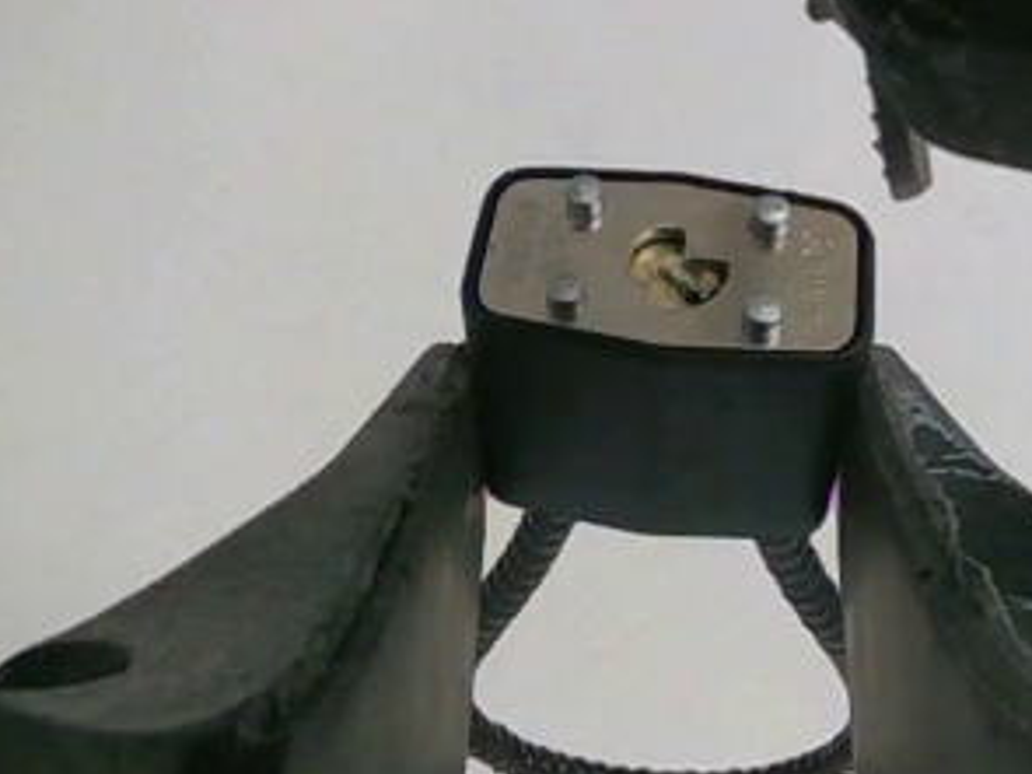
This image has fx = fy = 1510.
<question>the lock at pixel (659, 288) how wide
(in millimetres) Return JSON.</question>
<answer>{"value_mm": 32}</answer>
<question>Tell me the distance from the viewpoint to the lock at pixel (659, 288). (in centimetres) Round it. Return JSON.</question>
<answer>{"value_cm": 12}</answer>
